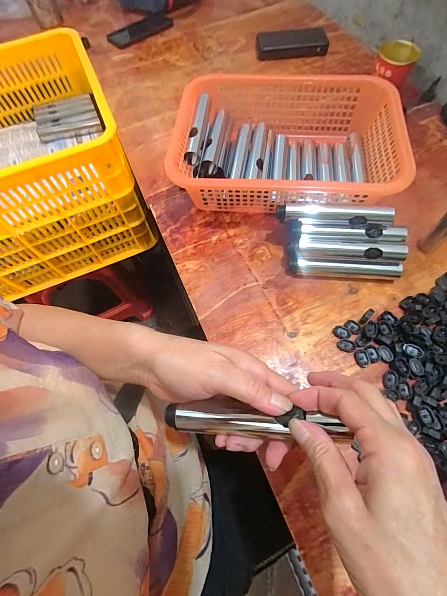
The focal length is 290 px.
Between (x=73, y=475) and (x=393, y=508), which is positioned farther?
(x=73, y=475)

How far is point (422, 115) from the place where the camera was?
541mm

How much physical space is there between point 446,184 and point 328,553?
1.808ft

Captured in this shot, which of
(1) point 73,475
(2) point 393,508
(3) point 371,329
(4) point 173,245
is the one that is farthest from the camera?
(4) point 173,245

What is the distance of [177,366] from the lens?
0.209m

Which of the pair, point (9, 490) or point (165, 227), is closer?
point (9, 490)

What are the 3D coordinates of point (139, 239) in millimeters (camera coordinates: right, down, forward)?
(-207, -145, 711)

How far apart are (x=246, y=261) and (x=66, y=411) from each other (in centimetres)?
30.1

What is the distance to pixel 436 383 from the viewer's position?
0.335m

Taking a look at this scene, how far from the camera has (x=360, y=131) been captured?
0.501m

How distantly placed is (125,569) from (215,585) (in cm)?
27.7

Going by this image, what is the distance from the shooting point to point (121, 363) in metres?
0.250

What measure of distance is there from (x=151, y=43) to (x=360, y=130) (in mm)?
570

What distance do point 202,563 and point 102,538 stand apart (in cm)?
19.7

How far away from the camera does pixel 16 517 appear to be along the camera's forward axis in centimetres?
16.5

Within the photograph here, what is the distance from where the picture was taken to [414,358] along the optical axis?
34.8cm

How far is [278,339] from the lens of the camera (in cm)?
38.0

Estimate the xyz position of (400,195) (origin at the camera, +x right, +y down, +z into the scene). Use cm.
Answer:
(28.4, -16.4, 46.1)

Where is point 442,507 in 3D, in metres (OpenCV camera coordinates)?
(0.109, 0.104, 0.143)

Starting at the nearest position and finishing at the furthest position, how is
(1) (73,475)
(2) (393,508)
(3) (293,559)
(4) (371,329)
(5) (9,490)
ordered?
(2) (393,508) → (5) (9,490) → (1) (73,475) → (4) (371,329) → (3) (293,559)

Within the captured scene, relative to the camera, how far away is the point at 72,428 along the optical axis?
22.5 centimetres

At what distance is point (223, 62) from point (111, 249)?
0.502 meters

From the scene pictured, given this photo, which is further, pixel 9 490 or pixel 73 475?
pixel 73 475
